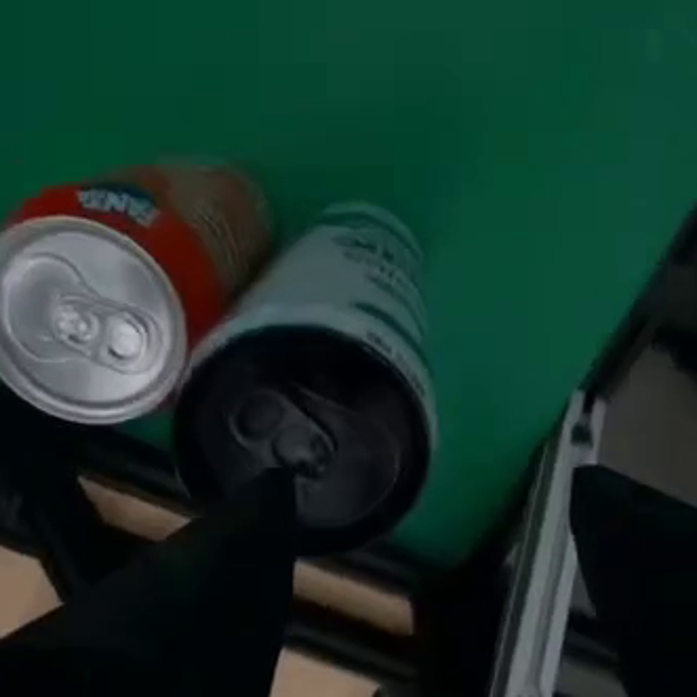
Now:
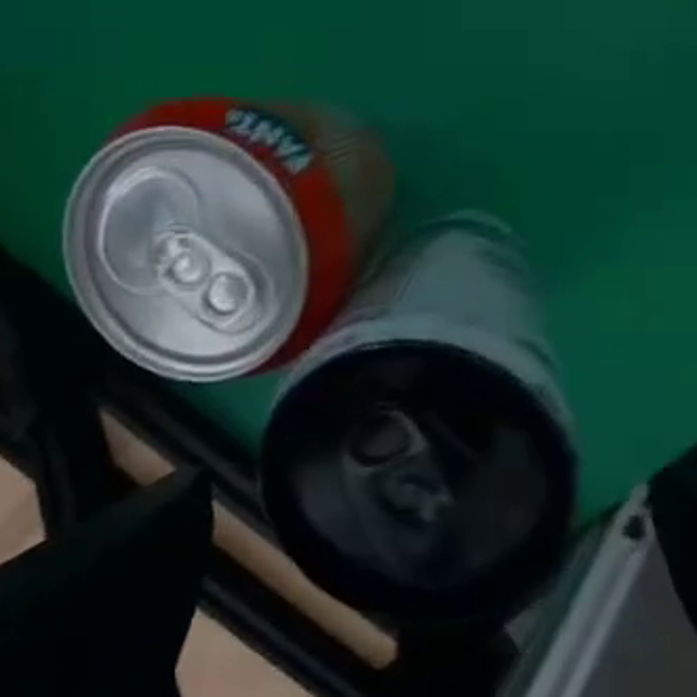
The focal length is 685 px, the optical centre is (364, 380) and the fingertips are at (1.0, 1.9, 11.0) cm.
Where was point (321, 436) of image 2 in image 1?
[216, 429]
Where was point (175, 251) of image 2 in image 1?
[71, 319]
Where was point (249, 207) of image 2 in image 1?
[119, 266]
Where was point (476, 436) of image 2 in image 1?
[339, 390]
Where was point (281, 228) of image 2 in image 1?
[149, 275]
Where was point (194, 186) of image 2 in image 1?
[69, 262]
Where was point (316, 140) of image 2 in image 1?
[165, 193]
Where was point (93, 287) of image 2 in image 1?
[16, 369]
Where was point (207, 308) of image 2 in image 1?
[114, 357]
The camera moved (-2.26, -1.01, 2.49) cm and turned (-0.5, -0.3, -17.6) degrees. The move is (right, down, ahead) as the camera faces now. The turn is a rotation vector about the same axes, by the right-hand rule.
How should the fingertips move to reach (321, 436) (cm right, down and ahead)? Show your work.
Match in image 1: (216, 429)
Lens distortion: small
With the camera's turn undone = (216, 429) rotated by (0.5, 0.3, 17.6) degrees = (213, 377)
Shift in x = 213 - 321 = -108 px
Pixels from centre = 213 - 364 = -151 px
Depth = (focal length * move right - pixels from centre * move ahead) / shift = (685 * (-2.26) - (-151) * 2.49) / (-108) = (-1548.1 - (-375.99)) / (-108) = -1172.11 / (-108) = 10.9 cm
Right of the camera = (x - centre x) * depth / focal length = (321 - 364) * 10.9 / 685 = -0.7 cm
Down from the camera = (y - centre y) * depth / focal length = (436 - 380) * 10.9 / 685 = 0.9 cm
From the fingertips = (right, down, depth) - fingertips = (-0.7, 0.9, 10.9) - (1.0, 1.9, 11.0) = (-1.7, -1.0, -0.1) cm
Would closing now pinch that exact spot? maybe
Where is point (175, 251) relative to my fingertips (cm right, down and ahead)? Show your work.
Match in image 1: (71, 319)
Lens distortion: small
With the camera's turn undone = (71, 319) rotated by (0.5, 0.3, 17.6) degrees = (108, 228)
Shift in x = 108 - 175 = -67 px
Pixels from centre = 108 - 364 = -256 px
Depth = (focal length * move right - pixels from centre * move ahead) / shift = (685 * (-2.26) - (-256) * 2.49) / (-67) = (-1548.1 - (-637.44)) / (-67) = -910.66 / (-67) = 13.6 cm
Right of the camera = (x - centre x) * depth / focal length = (175 - 364) * 13.6 / 685 = -3.8 cm
Down from the camera = (y - centre y) * depth / focal length = (251 - 380) * 13.6 / 685 = -2.6 cm
From the fingertips = (right, down, depth) - fingertips = (-3.8, -2.6, 13.6) - (1.0, 1.9, 11.0) = (-4.8, -4.5, 2.6) cm
Would closing now pinch that exact spot? no
